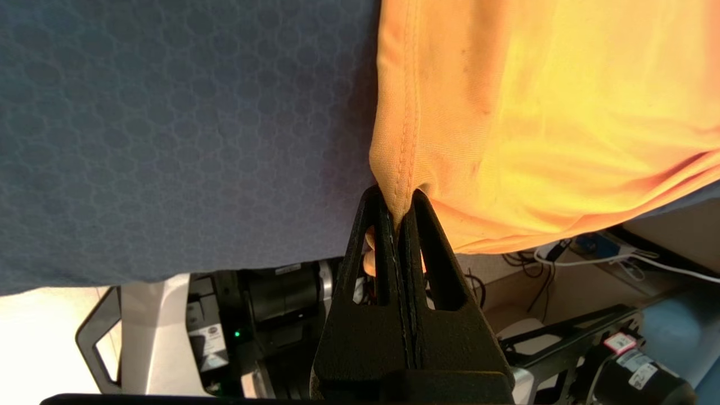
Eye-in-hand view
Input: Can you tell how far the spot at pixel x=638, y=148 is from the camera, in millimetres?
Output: 209mm
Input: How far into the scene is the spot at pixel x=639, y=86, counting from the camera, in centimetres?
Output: 18.2cm
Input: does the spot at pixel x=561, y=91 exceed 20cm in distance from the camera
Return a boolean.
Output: False
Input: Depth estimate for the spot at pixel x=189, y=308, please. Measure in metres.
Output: 0.541m
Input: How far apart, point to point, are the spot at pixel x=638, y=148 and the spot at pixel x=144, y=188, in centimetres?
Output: 25.2cm
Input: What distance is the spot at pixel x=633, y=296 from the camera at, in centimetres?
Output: 112.0cm
